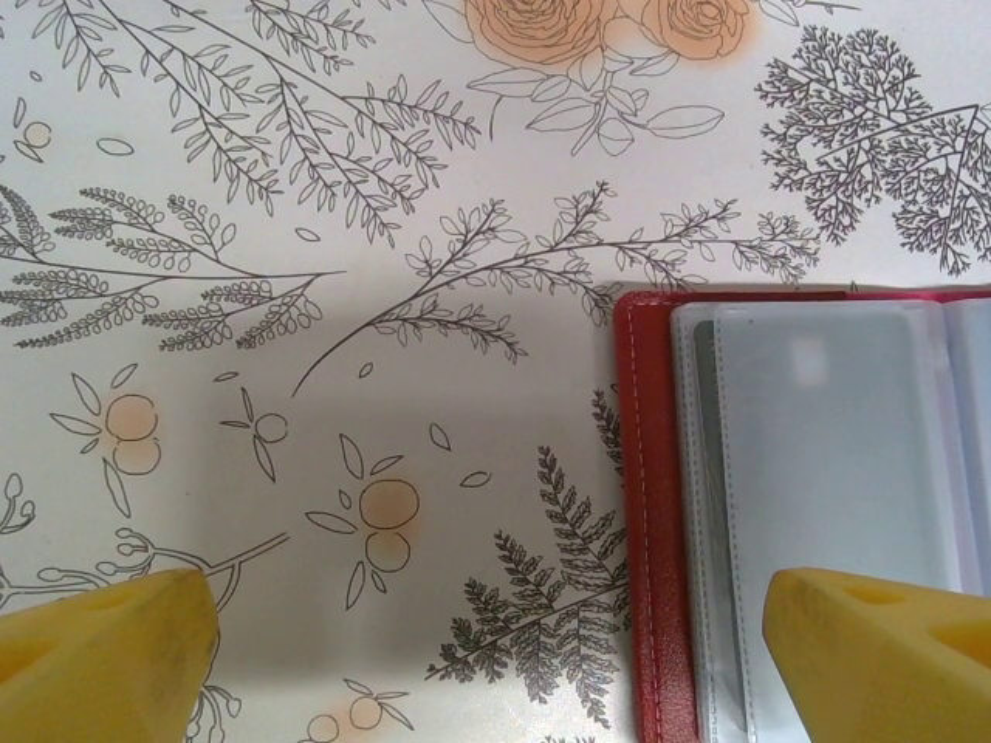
I want to know how far the red cover at (644, 370) is from the camera. Round it.
Estimated at 5 inches.
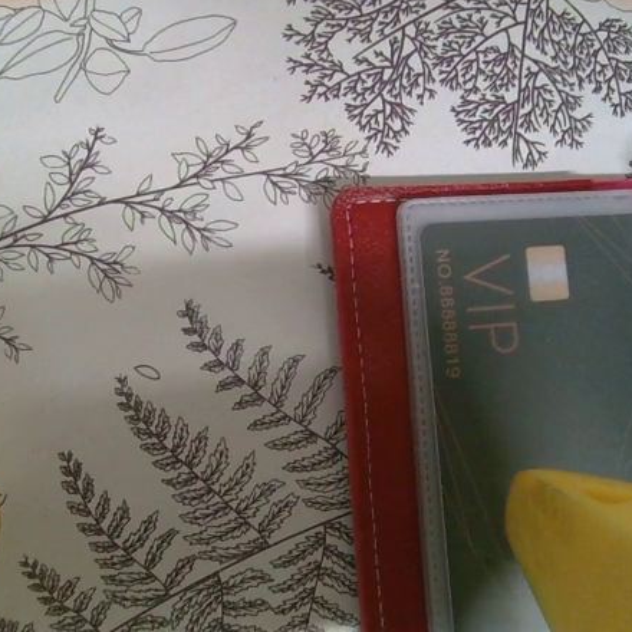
I want to know how far the credit card at (552, 333) is from the camera. Round it.
Estimated at 4 inches.
